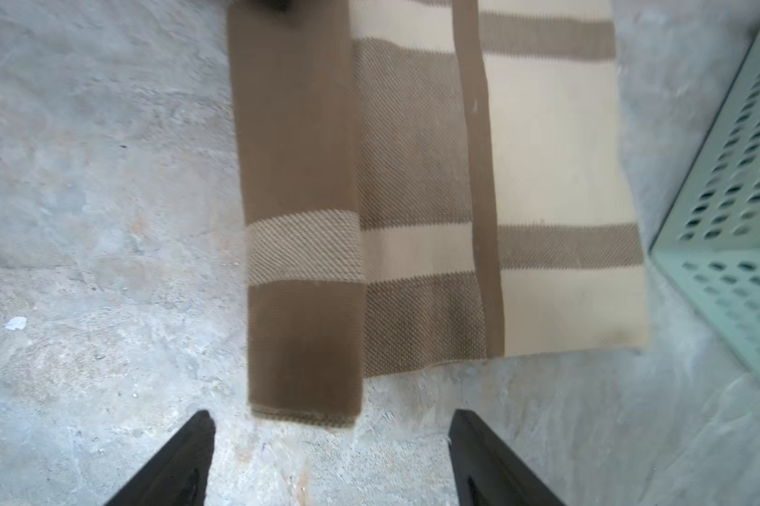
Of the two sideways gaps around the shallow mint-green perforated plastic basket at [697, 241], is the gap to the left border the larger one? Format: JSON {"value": "yes"}
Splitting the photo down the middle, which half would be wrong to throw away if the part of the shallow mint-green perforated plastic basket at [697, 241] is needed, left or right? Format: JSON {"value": "right"}
